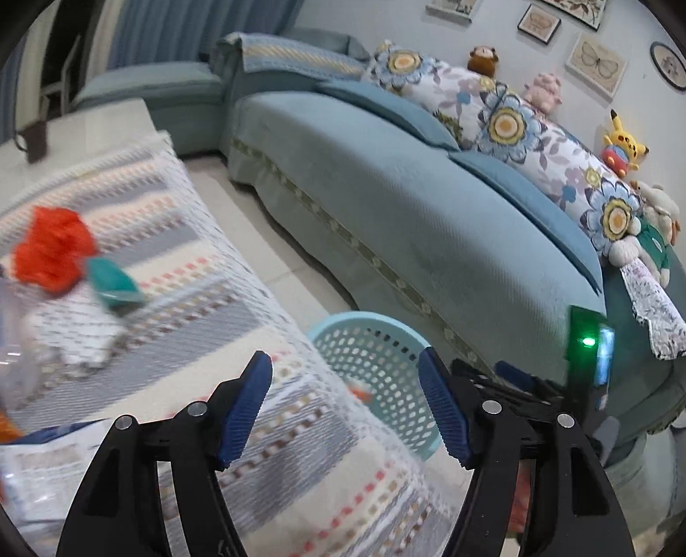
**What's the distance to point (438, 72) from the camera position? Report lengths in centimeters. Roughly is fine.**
88 cm from the camera.

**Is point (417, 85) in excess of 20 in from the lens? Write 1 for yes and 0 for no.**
1

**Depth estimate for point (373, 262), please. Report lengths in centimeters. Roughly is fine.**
Approximately 68 cm.

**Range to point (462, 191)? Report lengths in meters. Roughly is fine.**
Its depth is about 0.62 m.

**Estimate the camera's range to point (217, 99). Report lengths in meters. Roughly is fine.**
The camera is 0.93 m from point (217, 99).

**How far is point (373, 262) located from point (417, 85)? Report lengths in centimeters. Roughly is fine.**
Around 87 cm, point to point.

